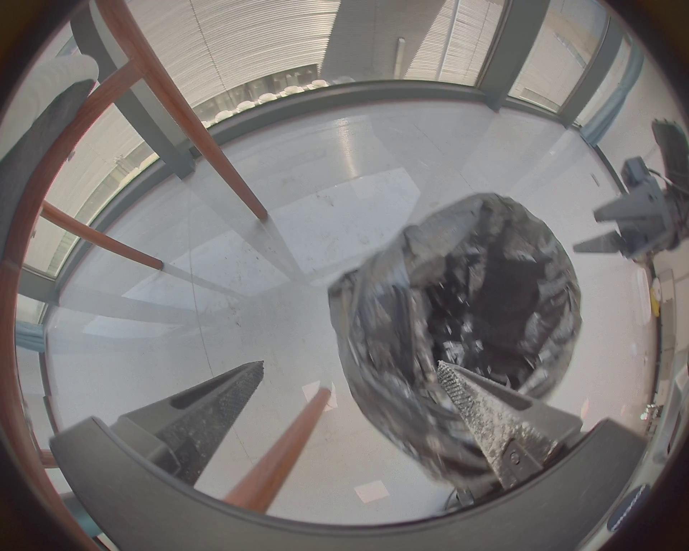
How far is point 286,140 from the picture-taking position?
482 mm

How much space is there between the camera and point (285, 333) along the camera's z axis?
1.157 ft

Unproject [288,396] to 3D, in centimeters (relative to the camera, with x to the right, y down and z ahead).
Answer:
(-10.9, 23.9, 32.3)

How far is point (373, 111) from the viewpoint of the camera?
523 millimetres

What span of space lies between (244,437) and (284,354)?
0.22 metres

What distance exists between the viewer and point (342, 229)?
0.40 m

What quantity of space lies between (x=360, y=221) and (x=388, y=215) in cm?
6.8

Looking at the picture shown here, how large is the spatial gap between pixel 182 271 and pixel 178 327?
0.458 ft

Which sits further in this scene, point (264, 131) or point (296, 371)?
point (264, 131)

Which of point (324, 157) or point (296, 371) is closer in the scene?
point (296, 371)

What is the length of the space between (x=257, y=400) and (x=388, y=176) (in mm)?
600

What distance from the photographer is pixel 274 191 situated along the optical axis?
0.43 meters

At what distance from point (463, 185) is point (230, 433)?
86.2 cm

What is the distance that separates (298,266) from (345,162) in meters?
0.31

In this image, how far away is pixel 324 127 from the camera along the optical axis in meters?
0.49

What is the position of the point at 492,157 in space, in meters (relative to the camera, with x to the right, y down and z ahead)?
(0.529, -0.421, 0.483)

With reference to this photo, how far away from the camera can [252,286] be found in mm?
375

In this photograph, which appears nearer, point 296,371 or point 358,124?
point 296,371

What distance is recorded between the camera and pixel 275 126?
503 millimetres

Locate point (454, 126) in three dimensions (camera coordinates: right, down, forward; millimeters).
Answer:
(412, -557, 517)

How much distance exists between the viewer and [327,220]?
1.339 feet
